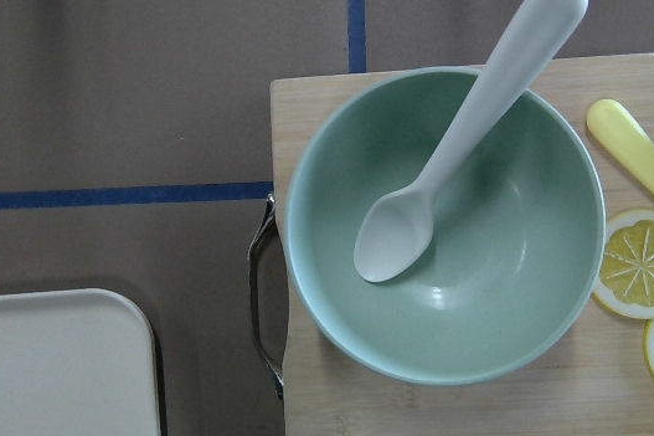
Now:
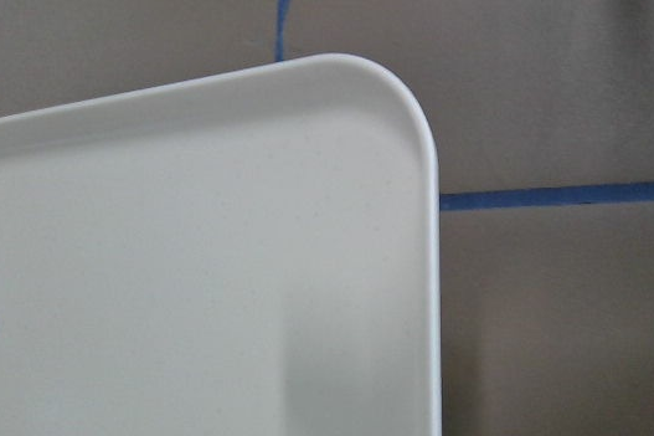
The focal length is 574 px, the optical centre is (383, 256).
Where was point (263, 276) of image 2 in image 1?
out of view
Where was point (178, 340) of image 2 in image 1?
out of view
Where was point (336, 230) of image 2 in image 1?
out of view
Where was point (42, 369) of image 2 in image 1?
out of view
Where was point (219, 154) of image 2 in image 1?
out of view
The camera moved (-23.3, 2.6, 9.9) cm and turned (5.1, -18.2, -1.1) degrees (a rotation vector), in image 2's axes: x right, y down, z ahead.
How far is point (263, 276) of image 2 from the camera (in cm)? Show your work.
Same point in image 1: out of view, so can't triangulate
Depth by eye ≈ 19.0 cm
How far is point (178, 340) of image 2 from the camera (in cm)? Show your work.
Same point in image 1: out of view, so can't triangulate
Depth by eye ≈ 20.0 cm
